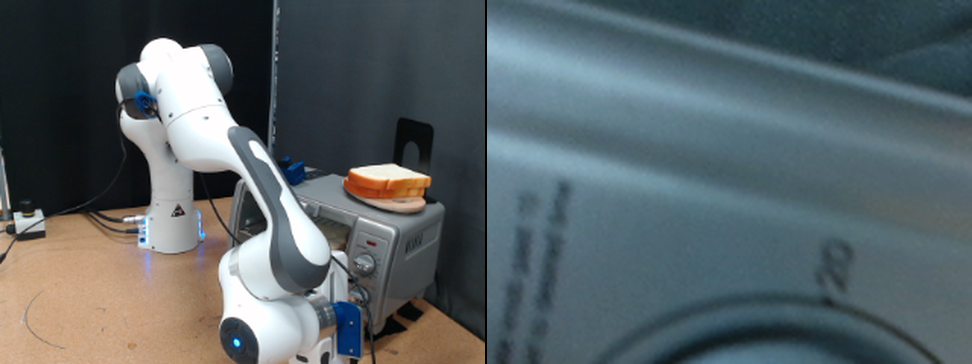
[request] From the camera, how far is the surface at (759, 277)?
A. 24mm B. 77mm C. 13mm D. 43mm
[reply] B
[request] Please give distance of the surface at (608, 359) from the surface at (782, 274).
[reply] 17mm
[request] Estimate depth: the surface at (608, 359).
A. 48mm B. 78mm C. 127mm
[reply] B
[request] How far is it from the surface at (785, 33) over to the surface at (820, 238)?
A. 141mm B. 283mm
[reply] B
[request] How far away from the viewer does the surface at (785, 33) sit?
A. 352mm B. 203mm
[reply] A
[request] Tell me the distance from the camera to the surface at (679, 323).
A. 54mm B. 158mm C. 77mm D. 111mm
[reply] C
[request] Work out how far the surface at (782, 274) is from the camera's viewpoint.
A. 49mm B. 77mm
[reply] B
